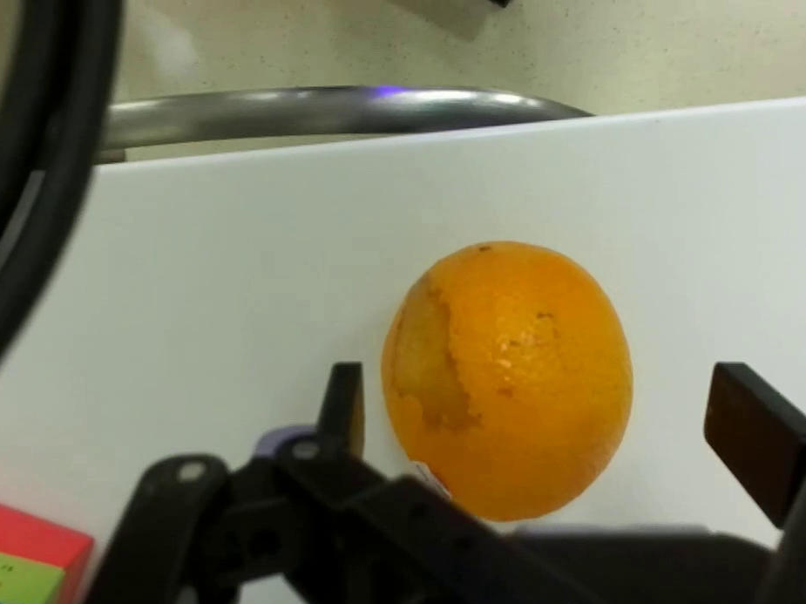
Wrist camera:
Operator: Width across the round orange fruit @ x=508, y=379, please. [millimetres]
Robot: 82 mm
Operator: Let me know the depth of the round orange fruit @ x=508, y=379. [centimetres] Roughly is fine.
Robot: 18 cm
